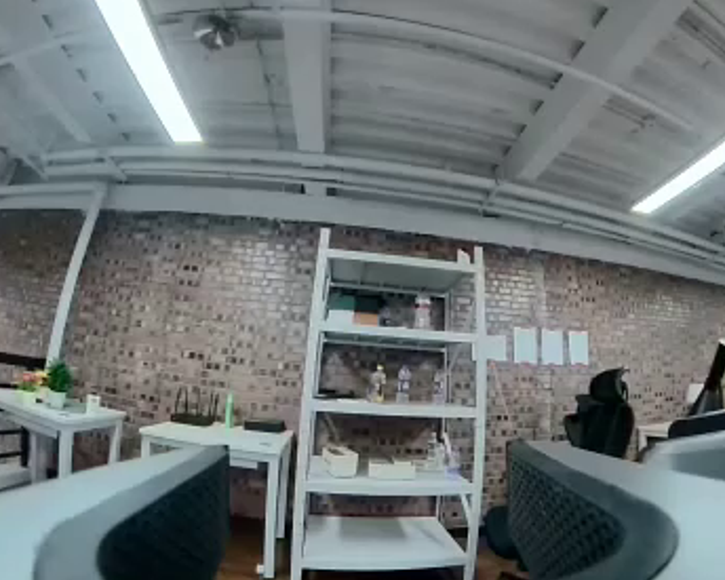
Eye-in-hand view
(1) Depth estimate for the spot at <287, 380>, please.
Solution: Around 7.2 ft
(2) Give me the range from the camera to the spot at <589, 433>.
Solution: Around 4.3 ft
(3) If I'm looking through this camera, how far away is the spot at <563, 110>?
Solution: Around 5.4 ft
